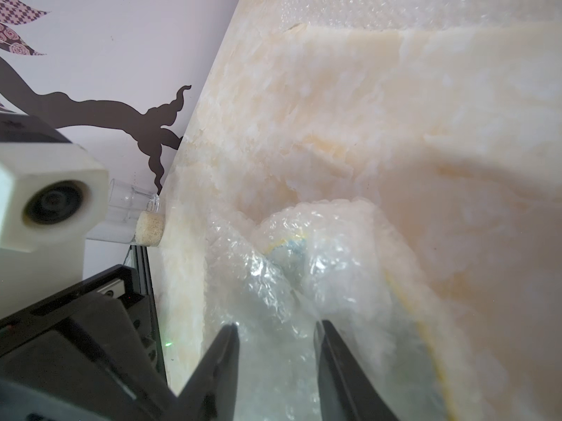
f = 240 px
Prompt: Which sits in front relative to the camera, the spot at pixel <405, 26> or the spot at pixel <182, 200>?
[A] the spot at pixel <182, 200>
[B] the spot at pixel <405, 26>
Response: [B] the spot at pixel <405, 26>

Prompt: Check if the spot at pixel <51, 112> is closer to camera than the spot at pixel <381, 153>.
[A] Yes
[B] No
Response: [B] No

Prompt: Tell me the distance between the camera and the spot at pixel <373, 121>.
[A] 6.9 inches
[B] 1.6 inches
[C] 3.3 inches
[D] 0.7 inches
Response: [A] 6.9 inches

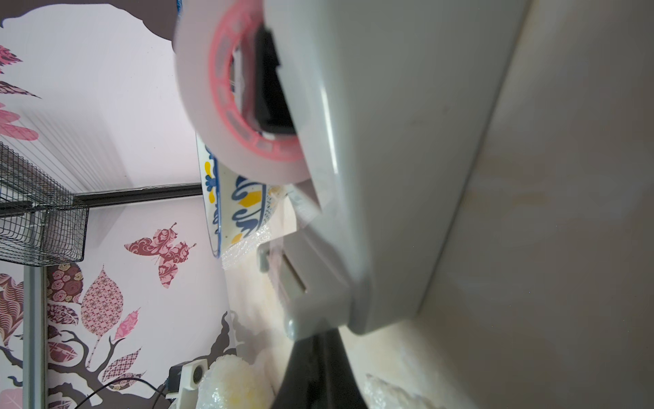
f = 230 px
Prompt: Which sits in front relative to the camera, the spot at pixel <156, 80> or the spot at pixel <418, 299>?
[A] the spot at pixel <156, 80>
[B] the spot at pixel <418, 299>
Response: [B] the spot at pixel <418, 299>

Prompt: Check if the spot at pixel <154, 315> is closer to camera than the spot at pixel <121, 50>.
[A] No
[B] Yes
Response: [A] No

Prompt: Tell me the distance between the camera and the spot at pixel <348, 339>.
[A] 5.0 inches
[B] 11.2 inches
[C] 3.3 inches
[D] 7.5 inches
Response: [A] 5.0 inches

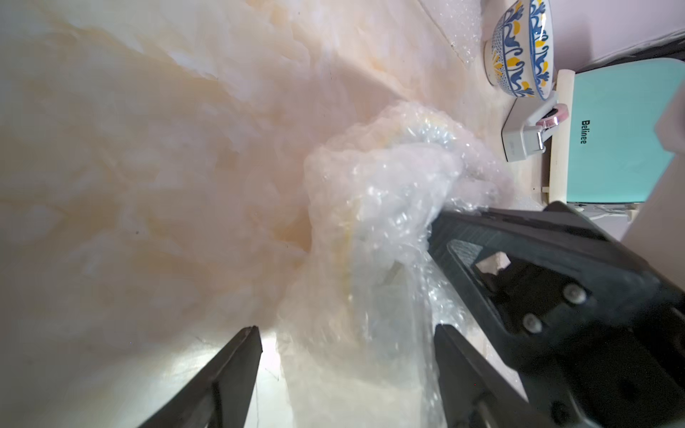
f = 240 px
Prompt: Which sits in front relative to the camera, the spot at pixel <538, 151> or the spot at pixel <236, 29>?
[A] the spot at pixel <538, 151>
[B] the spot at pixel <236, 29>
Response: [B] the spot at pixel <236, 29>

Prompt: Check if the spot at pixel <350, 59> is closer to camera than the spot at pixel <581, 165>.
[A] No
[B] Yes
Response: [B] Yes

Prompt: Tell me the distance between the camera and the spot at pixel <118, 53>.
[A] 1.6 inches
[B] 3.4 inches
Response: [B] 3.4 inches

